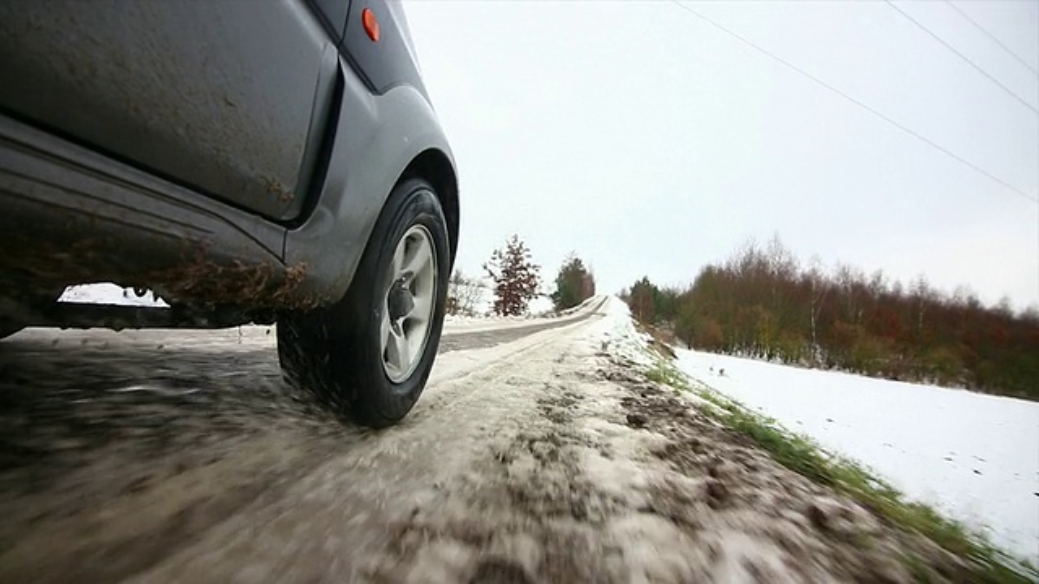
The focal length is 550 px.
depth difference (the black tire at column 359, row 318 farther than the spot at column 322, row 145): 0.19m
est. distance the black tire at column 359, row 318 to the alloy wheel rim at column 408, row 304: 0.27m
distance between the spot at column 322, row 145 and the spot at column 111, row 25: 0.40m
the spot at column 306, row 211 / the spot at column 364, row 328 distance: 0.33m
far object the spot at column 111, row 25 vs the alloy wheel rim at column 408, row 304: the alloy wheel rim at column 408, row 304
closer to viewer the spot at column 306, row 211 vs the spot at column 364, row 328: the spot at column 306, row 211
